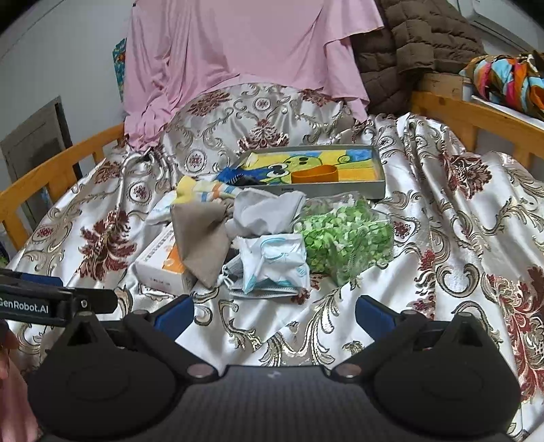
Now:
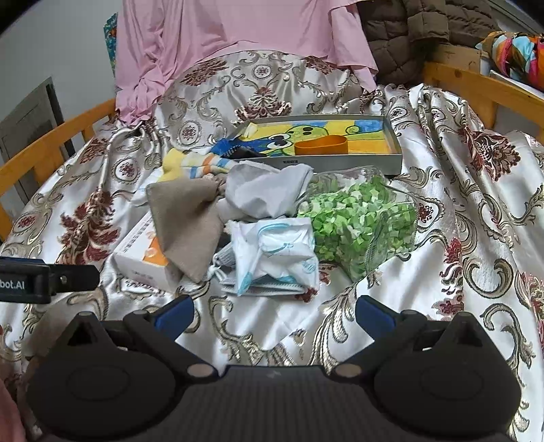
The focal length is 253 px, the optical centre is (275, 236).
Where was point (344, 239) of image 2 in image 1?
[330, 252]
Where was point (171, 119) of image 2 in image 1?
[179, 147]
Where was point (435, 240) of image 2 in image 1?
[409, 251]
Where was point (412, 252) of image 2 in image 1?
[390, 262]
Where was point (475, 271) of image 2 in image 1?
[447, 277]
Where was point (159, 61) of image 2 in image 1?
[165, 89]
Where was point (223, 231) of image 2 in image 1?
[230, 247]
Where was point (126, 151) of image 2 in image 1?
[138, 175]
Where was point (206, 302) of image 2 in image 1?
[216, 303]
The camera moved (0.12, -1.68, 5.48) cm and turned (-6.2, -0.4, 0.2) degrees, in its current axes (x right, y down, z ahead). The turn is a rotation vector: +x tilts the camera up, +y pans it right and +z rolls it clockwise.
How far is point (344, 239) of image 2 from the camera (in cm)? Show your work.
Match in image 1: (330, 252)
Lens distortion: small
Corrected for the turn = (330, 252) rotated by (6.2, 0.4, -0.2) degrees = (332, 224)
Parallax in y = 224 - 239 = -15 px
Pixels from centre = 224 - 236 = -12 px
Depth = (focal length * move down - pixels from centre * move ahead) / parallax = (253 * (-1.68) - (-12) * 5.48) / (-15) = (-425.04 - (-65.76)) / (-15) = -359.28 / (-15) = 24.0 cm
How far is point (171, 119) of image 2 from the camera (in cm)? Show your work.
Match in image 1: (179, 147)
Lens distortion: too large to triangulate
Depth by eye ~ 59.1 cm
